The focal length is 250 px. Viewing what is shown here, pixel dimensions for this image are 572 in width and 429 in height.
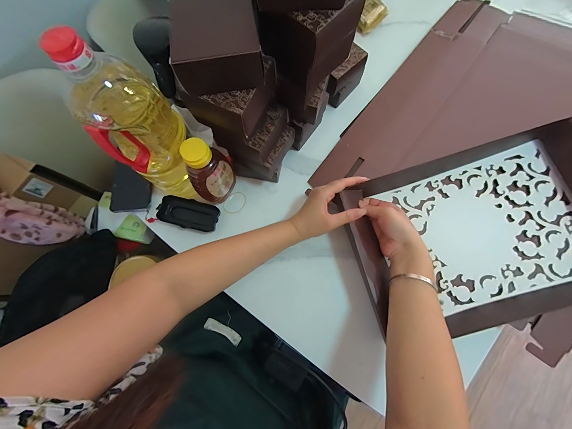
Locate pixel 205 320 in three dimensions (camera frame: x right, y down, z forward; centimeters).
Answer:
(-14.1, 18.6, 43.5)

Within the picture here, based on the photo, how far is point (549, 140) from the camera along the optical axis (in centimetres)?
42.6

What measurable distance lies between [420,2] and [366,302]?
2.339 ft

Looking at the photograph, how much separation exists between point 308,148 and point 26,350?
48.0 cm

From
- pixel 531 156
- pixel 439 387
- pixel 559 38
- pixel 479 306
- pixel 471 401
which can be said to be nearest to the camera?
pixel 439 387

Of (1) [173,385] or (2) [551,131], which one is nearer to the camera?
(1) [173,385]

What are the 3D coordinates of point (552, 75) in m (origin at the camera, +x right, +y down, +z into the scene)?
(0.542, -0.283, 0.505)

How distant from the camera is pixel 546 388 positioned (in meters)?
1.040

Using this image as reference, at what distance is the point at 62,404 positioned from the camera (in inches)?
7.74

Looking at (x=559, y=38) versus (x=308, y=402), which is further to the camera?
(x=559, y=38)

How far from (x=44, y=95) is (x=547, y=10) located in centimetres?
120.8

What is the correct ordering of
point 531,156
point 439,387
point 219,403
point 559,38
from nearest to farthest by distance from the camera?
point 439,387 < point 219,403 < point 531,156 < point 559,38

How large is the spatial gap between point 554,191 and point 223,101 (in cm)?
56.5

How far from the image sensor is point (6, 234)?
0.450 metres

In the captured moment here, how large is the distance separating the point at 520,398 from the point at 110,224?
5.320 ft

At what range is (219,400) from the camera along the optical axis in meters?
0.324

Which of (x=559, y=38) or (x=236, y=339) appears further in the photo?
(x=559, y=38)

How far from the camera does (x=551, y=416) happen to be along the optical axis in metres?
1.012

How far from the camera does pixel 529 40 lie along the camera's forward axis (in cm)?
53.6

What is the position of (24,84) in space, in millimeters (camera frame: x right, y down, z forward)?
(-536, -267, 509)

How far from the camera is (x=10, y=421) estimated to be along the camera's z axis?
0.169m

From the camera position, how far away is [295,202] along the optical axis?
0.489 m

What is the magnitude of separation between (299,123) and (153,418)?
41.6 centimetres
